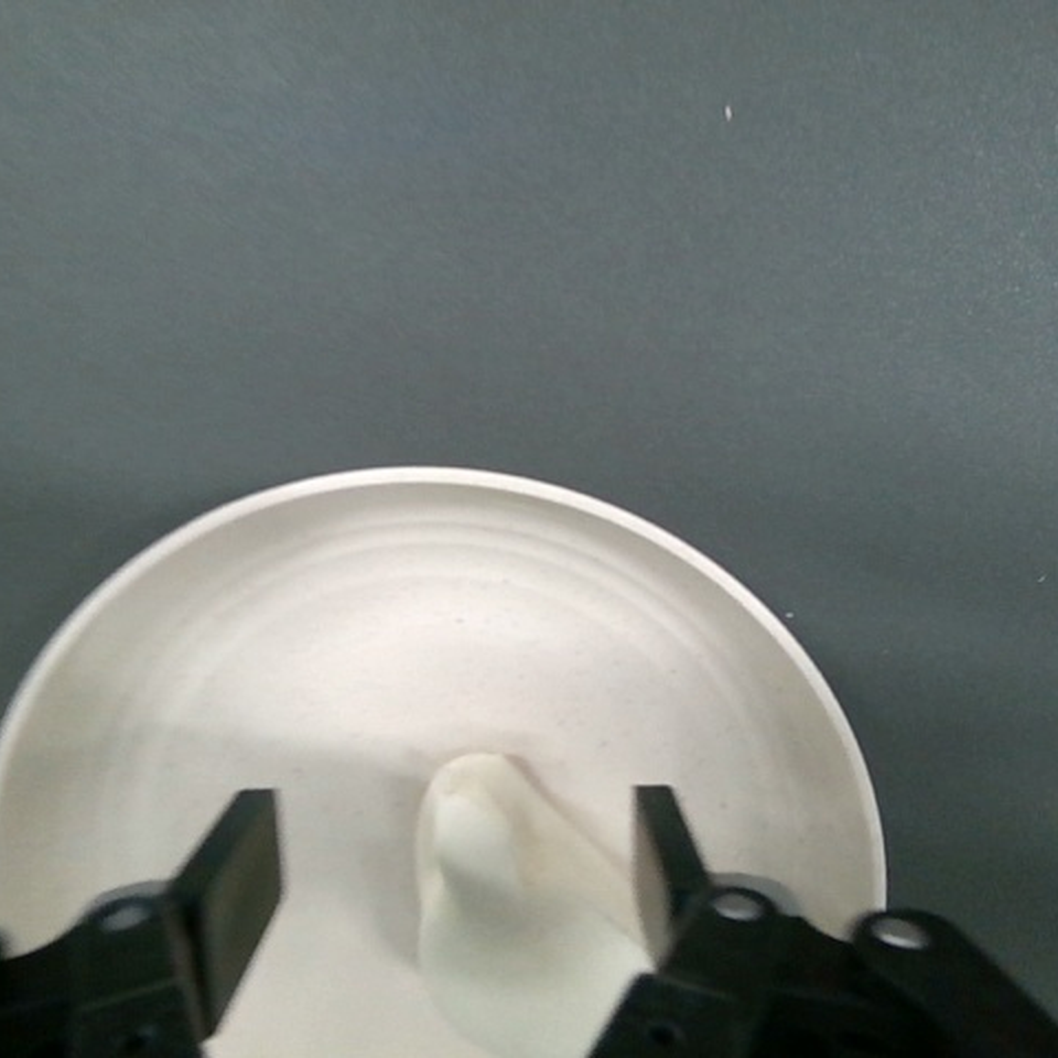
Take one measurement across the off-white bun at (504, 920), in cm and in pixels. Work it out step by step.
Physical span: about 5.2 cm
Endpoints: (431, 994), (587, 839)
Span in the image = sqrt((587 - 431)^2 + (994 - 839)^2) = 220 px
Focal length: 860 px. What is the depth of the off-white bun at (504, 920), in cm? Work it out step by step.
Distance = focal length * physical span / span in the image = 860 * 5.2 / 220 = 20.3 cm
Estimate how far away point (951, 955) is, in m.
0.100
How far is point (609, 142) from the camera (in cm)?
18.2
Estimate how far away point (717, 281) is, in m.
0.187
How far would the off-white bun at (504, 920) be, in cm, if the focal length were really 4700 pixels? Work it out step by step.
Distance = focal length * physical span / span in the image = 4700 * 5.2 / 220 = 111.1 cm
